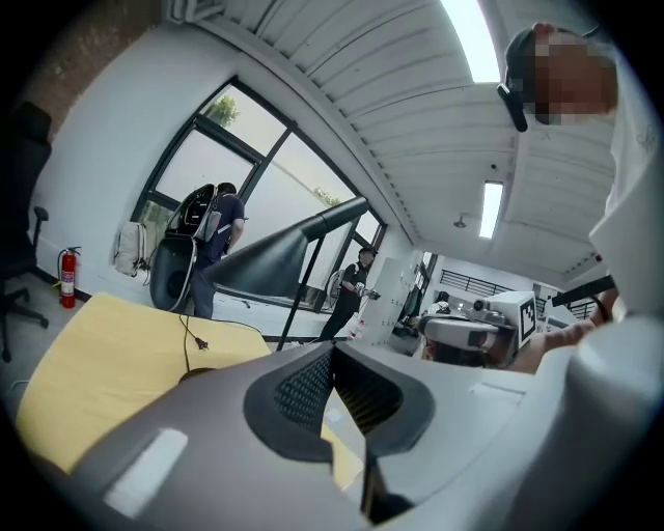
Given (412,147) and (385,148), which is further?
(385,148)

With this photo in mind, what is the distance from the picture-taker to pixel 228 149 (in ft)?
3.971

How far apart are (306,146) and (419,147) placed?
1.437 m

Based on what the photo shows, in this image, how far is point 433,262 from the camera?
4.866 metres

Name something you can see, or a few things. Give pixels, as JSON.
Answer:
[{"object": "table", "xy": [114, 353]}]

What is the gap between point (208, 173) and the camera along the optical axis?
116.4 cm

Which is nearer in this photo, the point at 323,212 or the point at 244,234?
the point at 323,212

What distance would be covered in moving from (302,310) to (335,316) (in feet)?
2.008

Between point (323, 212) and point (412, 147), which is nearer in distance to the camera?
point (323, 212)

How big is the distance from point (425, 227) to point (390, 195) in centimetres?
135.6

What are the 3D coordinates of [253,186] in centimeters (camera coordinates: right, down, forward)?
(-81.0, -84.2, 145.4)

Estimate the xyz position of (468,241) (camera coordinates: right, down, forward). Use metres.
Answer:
(2.946, -0.529, 2.697)

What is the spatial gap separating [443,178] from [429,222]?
1317 millimetres

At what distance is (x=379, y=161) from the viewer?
2032 mm

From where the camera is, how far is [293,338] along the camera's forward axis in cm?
200.3

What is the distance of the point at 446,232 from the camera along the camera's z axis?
2916 millimetres

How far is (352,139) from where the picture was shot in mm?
1661

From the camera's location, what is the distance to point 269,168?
5.131 ft
